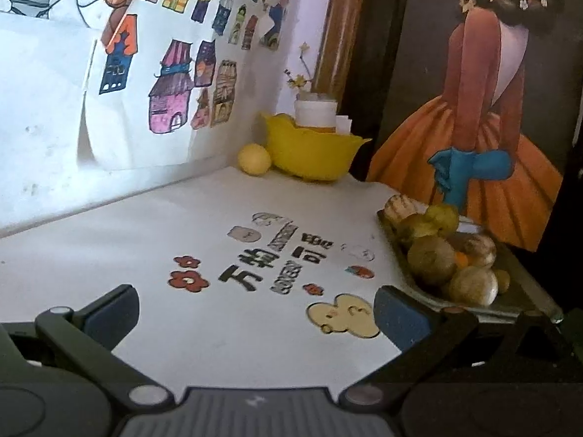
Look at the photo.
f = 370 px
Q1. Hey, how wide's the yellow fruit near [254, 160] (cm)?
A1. 5.9 cm

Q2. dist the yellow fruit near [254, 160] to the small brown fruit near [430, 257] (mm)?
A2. 368 mm

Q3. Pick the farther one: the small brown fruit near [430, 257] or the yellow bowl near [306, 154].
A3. The yellow bowl

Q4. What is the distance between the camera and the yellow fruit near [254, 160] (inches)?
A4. 24.8 in

